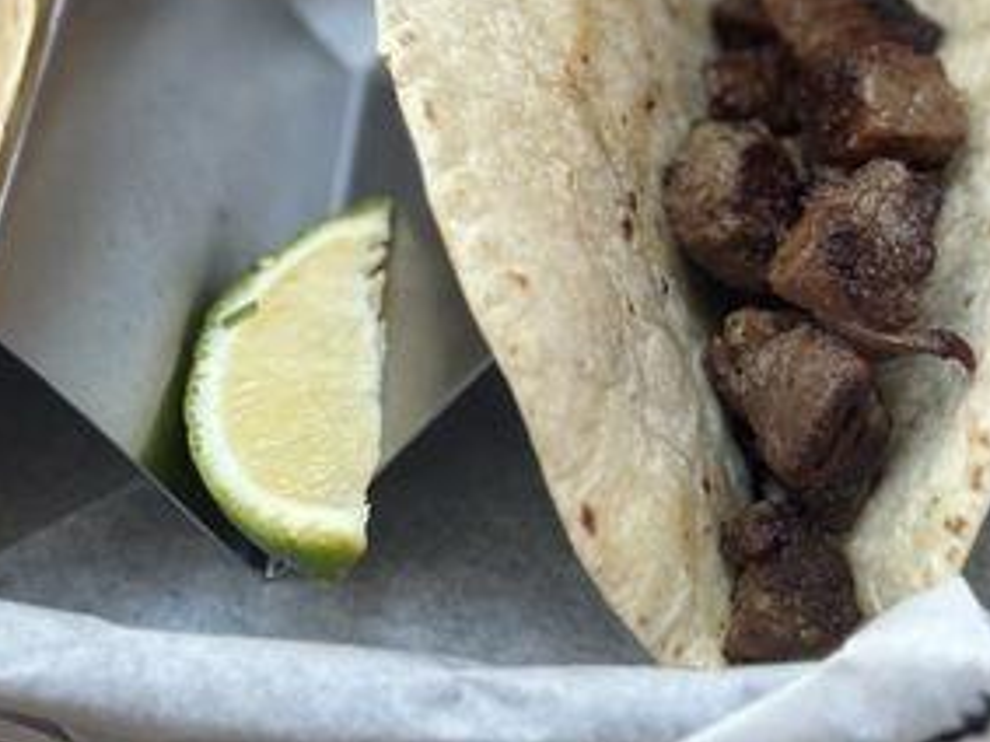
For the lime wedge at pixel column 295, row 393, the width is 3 centimetres.
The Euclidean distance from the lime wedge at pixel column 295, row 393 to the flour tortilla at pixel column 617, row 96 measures 7 centimetres.
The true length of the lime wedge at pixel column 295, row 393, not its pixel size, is 5 centimetres.
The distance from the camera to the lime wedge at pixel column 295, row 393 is 47 centimetres.
